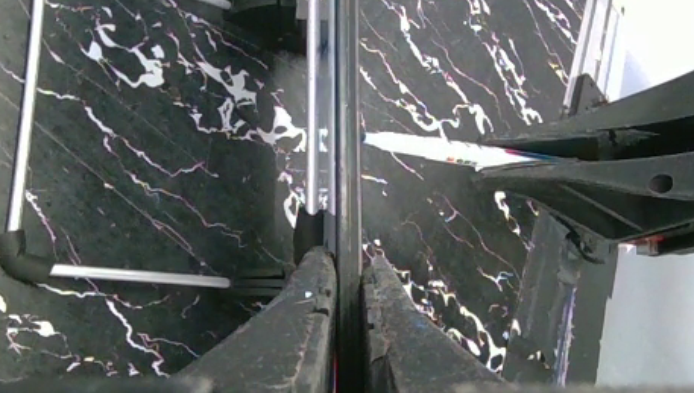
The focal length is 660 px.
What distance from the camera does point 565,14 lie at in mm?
704

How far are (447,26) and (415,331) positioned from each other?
0.474m

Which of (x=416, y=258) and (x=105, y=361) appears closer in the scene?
(x=105, y=361)

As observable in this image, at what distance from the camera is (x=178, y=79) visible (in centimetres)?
34.0

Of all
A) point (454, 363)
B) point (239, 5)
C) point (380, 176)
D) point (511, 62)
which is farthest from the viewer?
point (511, 62)

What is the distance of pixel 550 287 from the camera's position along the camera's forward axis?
0.545m

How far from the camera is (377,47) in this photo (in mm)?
447

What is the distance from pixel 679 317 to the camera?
723mm

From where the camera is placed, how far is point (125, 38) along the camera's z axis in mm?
324

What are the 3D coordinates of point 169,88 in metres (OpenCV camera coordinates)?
(-0.090, -0.055, 0.335)

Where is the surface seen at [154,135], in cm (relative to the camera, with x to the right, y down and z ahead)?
(-9.4, -3.0, 32.3)

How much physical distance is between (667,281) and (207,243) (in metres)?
0.583

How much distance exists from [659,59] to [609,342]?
0.445m

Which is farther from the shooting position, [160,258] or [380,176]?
[380,176]

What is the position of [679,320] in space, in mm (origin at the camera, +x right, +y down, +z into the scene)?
(370, 138, 722)

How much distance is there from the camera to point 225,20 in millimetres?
371

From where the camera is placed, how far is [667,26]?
81.6 centimetres

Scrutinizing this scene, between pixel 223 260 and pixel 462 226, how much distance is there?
8.21 inches

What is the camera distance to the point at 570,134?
0.286 metres

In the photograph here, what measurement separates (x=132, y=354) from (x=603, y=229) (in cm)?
22.5

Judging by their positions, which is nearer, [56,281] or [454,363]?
[454,363]

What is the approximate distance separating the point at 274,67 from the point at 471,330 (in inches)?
8.88

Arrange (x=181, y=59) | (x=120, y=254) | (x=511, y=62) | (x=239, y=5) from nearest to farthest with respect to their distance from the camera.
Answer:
(x=120, y=254)
(x=181, y=59)
(x=239, y=5)
(x=511, y=62)
